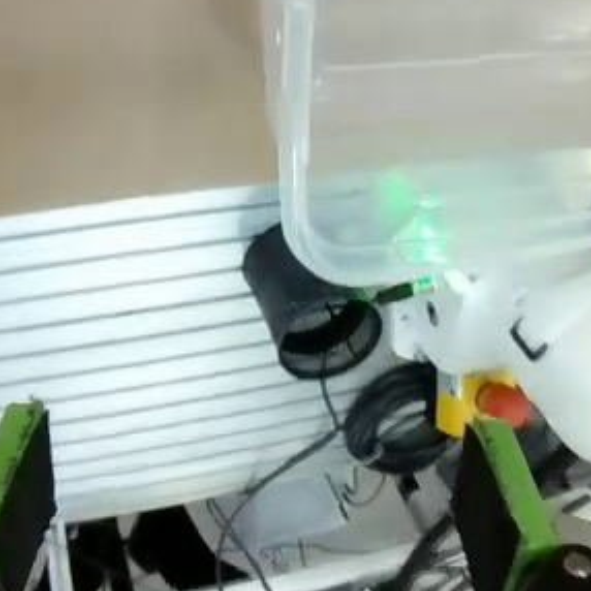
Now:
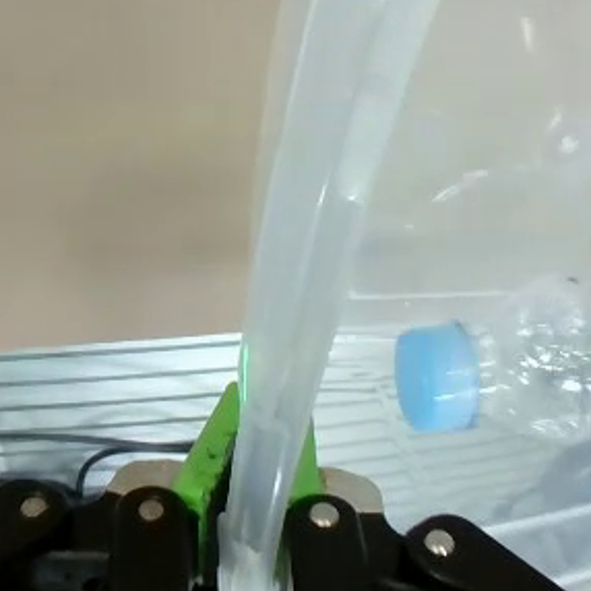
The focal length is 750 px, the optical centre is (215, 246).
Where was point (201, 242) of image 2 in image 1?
out of view
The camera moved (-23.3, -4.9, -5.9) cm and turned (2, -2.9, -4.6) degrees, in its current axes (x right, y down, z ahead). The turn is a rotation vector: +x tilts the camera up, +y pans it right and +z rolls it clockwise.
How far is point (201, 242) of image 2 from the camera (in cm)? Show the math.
In image 1: out of view, so can't triangulate
Depth ≈ 36.3 cm
